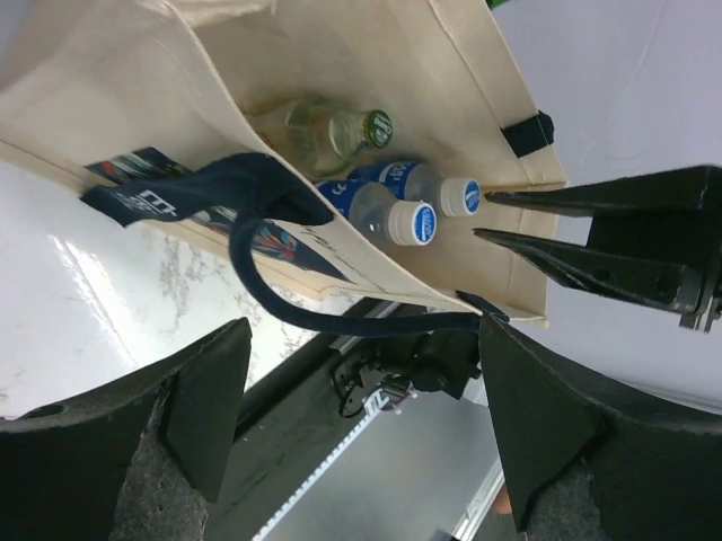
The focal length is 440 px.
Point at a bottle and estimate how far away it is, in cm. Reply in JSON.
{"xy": [412, 180], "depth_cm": 35.9}
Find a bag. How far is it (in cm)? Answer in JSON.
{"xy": [106, 79], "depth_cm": 17.5}
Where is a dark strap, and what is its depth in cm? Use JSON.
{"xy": [533, 134], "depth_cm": 33.1}
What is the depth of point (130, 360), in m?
0.365
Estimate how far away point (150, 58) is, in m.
0.152
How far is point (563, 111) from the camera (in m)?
0.619
